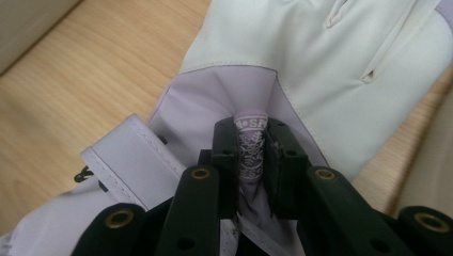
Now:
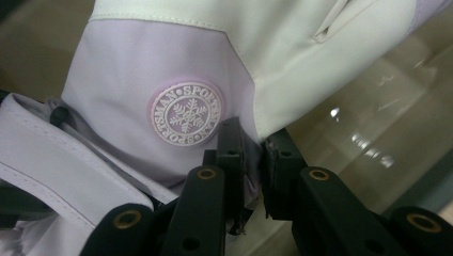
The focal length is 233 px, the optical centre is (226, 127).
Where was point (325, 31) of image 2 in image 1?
moved
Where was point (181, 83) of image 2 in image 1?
moved
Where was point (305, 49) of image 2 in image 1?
moved
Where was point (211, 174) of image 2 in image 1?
on the gripper
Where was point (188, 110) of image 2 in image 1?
moved
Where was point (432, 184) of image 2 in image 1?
out of view
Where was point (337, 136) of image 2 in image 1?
out of view
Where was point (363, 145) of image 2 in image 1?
out of view
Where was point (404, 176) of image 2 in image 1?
out of view
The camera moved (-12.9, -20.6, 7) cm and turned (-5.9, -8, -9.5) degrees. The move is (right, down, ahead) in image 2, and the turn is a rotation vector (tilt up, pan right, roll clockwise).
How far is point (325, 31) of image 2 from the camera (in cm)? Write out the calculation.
Match in image 1: it moved, so can't triangulate
Depth ~ 8.0 cm
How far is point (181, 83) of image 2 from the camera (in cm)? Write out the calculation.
Match in image 1: it moved, so can't triangulate
Depth ~ 8.2 cm
